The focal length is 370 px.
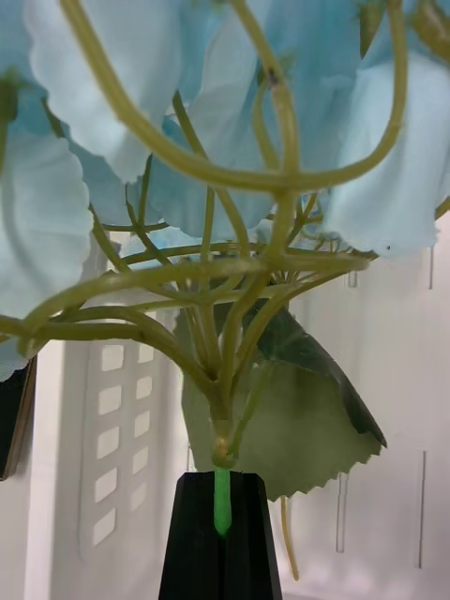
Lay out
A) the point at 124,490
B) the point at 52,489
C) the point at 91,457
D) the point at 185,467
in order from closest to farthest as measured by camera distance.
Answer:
1. the point at 52,489
2. the point at 91,457
3. the point at 124,490
4. the point at 185,467

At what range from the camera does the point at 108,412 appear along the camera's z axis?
0.216 metres

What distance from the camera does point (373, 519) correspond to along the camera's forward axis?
0.238 meters

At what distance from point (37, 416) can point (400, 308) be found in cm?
22.2

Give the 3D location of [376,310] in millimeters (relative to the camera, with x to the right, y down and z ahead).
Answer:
(101, 7, 242)

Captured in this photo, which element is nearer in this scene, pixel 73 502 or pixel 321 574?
pixel 73 502

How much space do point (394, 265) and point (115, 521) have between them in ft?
0.789

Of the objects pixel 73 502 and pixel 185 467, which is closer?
pixel 73 502

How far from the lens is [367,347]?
24.2 centimetres

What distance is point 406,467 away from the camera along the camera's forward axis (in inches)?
9.22

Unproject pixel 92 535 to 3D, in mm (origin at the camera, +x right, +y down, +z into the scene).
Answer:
(-74, 134, 206)

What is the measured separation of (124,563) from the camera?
237 millimetres

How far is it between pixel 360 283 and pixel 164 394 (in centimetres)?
15.9

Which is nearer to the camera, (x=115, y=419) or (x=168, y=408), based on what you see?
(x=115, y=419)

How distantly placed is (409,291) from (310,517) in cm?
16.6

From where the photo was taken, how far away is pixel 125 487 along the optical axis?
234mm

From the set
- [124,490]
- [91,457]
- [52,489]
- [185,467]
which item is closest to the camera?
[52,489]

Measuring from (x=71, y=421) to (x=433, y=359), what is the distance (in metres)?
0.218

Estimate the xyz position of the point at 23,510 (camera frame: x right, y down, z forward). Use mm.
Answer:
(-168, 178, 307)

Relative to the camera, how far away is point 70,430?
18.7 cm

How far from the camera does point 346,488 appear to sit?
243 mm

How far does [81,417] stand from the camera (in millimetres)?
194

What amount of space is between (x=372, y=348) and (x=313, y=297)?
5.1 cm
